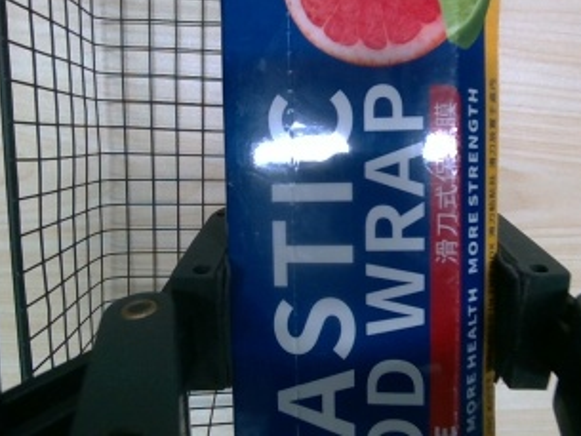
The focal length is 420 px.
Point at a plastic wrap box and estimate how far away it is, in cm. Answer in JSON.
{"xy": [357, 216], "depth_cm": 7.3}
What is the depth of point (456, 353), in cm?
7.5
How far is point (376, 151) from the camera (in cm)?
7.2
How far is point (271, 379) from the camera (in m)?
0.077
